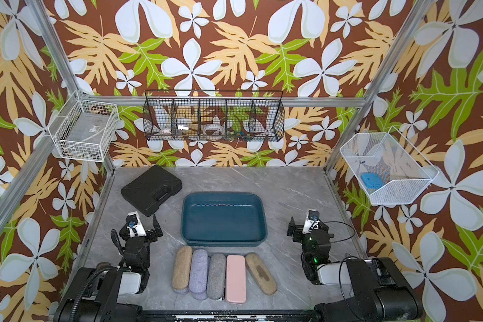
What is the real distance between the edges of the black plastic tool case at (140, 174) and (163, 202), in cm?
18.6
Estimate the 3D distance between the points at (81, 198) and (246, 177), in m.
0.783
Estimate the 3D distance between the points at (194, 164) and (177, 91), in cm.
41.4
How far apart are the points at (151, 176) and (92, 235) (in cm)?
37.6
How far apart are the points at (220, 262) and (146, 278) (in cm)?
27.2
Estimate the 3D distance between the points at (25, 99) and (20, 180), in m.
0.252
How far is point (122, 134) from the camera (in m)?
1.103
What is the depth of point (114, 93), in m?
0.940
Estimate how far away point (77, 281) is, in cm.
47.5
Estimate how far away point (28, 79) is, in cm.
69.9
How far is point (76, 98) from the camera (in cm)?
90.9
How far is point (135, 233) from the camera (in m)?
0.748
